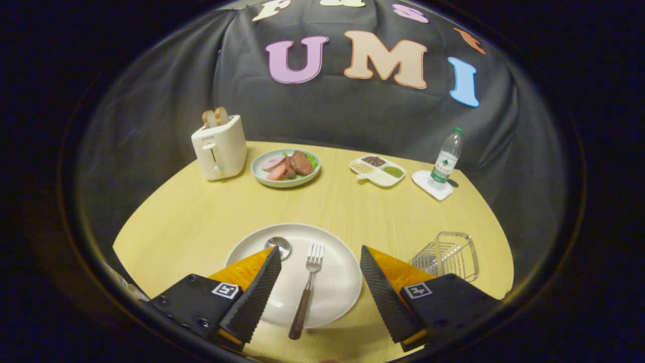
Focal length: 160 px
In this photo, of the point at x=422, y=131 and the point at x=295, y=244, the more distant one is the point at x=422, y=131.
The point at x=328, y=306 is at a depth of 186 millimetres.
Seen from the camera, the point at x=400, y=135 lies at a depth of 664 millimetres.
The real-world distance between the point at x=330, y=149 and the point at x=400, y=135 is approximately 330 millimetres.
